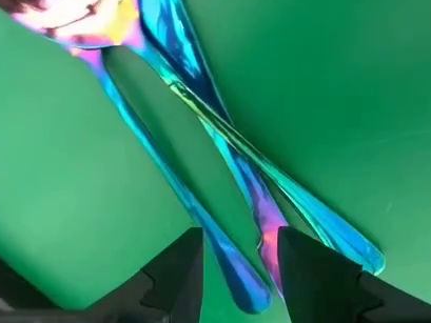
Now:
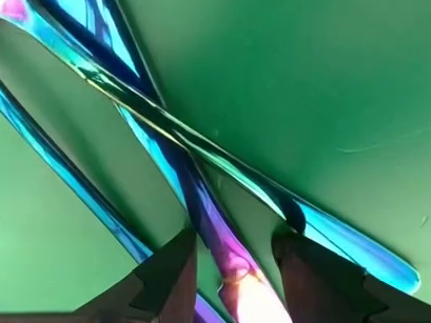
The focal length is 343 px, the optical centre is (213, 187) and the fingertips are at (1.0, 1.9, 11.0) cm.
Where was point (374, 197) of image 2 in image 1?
[352, 186]
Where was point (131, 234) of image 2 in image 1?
[200, 208]
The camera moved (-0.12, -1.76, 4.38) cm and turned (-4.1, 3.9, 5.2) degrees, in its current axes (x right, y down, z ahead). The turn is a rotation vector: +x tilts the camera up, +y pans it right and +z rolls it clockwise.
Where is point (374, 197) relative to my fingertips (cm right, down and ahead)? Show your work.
In image 1: (352, 186)
Lens distortion: small
Corrected for the turn = (352, 186) rotated by (4.1, -3.9, -5.2) degrees = (324, 150)
Parallax in x = 324 − 374 = -50 px
Pixels from centre = 324 − 213 = 111 px
Depth = (focal length × move right − pixels from centre × move ahead) / parallax = (343 × (-0.12) − 111 × 4.38) / (-50) = (-41.16 − 486.18) / (-50) = -527.34 / (-50) = 10.5 cm
Right of the camera = (x − centre x) × depth / focal length = (374 − 213) × 10.5 / 343 = 4.9 cm
Down from the camera = (y − centre y) × depth / focal length = (197 − 187) × 10.5 / 343 = 0.3 cm
Offset = (right, down, depth) − fingertips = (4.9, 0.3, 10.5) − (1.0, 1.9, 11.0) = (3.9, -1.6, -0.5) cm
Between the fingers? maybe
